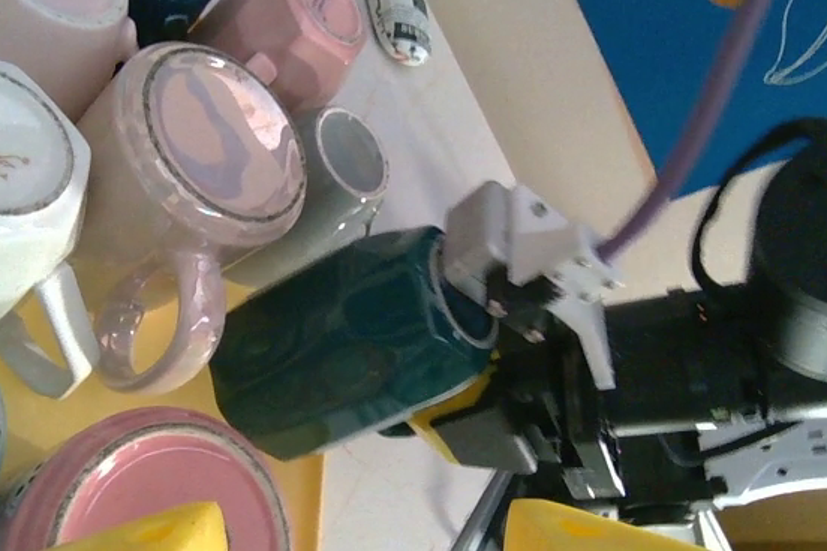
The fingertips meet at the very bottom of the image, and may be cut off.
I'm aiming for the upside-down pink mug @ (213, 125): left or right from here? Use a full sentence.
In the photo, the upside-down pink mug @ (213, 125) is found to the left of the gripper.

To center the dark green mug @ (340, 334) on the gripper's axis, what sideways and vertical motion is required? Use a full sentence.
To center the dark green mug @ (340, 334) on the tool axis, the gripper moves 0.9 centimeters to the left and 3.7 centimeters down.

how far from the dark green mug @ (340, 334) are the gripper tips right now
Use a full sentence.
Measured from the fingertips, the dark green mug @ (340, 334) is 14.2 centimeters away.

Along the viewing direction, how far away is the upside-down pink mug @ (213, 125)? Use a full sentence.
The upside-down pink mug @ (213, 125) sits 22.2 centimeters from the camera.

